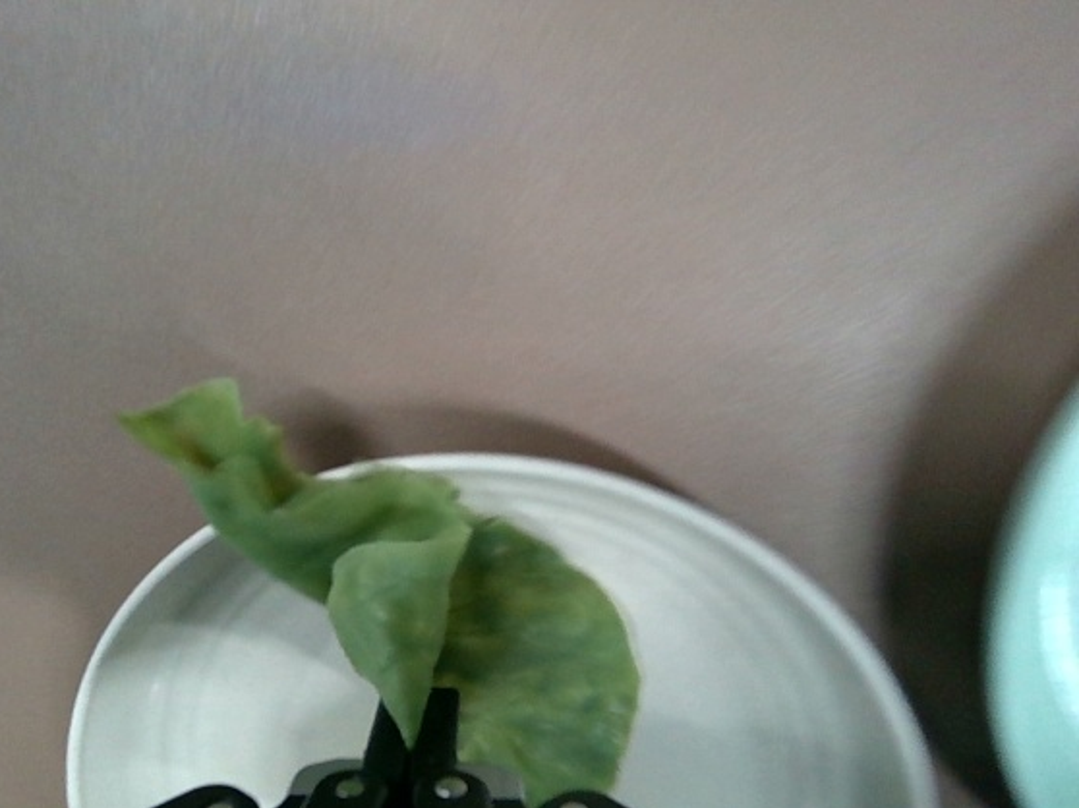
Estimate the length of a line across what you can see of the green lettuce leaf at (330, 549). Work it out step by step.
Real size ~ 12.3 cm
Opposite edges: (123, 419), (627, 736)
Size in the image = sqrt((627 - 123)**2 + (736 - 419)**2) = 595 px
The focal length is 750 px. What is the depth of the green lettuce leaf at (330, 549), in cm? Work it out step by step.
Distance from the camera = focal length * real size / size in the image = 750 * 12.3 / 595 = 15.5 cm
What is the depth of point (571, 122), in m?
0.149
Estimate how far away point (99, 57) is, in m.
0.154
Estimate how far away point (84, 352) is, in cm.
17.4
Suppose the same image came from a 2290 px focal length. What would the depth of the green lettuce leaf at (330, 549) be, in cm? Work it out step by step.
Distance from the camera = focal length * real size / size in the image = 2290 * 12.3 / 595 = 47.3 cm
